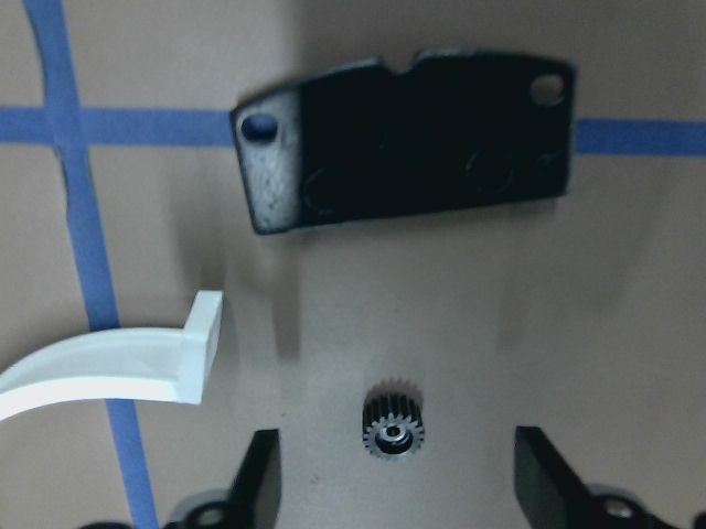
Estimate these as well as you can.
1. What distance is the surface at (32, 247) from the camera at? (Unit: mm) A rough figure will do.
154 mm.
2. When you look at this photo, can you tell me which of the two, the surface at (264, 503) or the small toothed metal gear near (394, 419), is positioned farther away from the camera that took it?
The small toothed metal gear near (394, 419).
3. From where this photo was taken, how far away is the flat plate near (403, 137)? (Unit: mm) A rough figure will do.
134 mm.
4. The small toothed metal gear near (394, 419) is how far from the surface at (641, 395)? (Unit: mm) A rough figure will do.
90 mm.
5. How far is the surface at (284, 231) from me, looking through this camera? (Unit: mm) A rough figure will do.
144 mm.
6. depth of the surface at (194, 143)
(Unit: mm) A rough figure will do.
143 mm.
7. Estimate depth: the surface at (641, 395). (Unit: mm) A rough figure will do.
183 mm.
